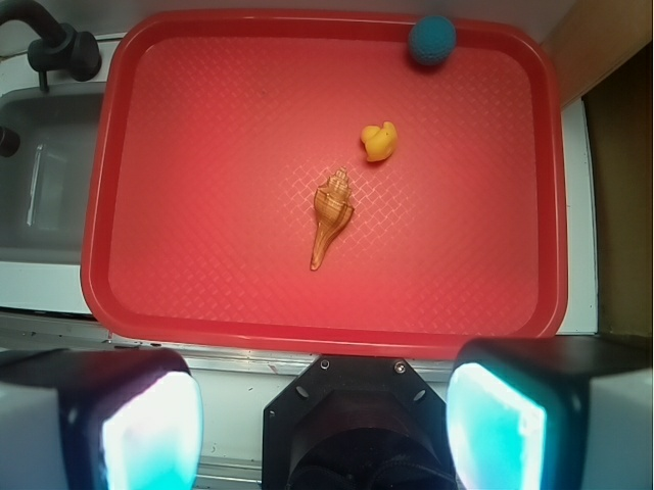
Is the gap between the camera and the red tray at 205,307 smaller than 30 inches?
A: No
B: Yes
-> B
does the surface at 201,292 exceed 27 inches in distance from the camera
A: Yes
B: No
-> B
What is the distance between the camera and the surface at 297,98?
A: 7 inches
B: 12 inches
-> B
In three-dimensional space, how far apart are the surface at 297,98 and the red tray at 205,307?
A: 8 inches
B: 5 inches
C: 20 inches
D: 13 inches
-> A
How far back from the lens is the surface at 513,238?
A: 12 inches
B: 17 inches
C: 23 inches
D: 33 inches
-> A
